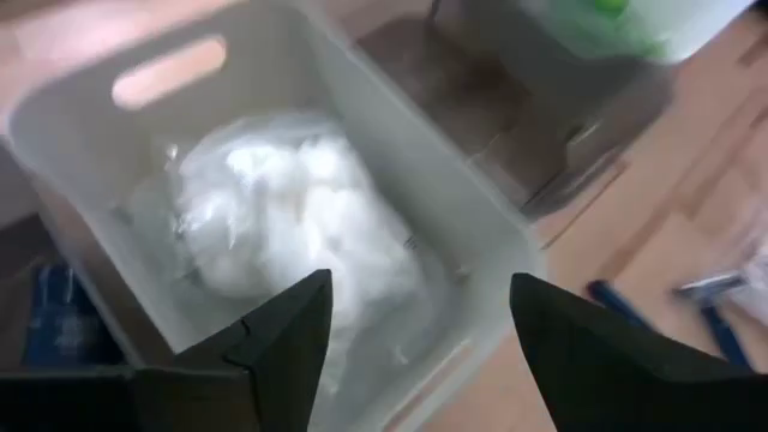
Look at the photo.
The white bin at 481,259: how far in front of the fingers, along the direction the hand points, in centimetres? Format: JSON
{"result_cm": 8.1}

